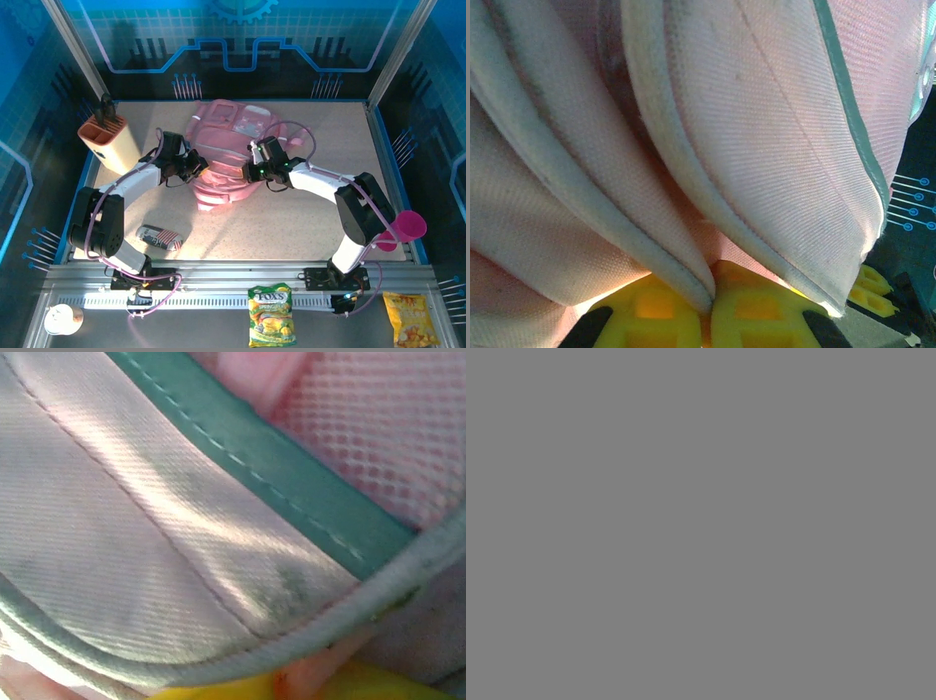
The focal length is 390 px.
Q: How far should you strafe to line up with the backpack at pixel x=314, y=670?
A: 0.3 centimetres right.
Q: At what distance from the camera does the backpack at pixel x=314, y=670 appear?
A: Around 7.1 centimetres.
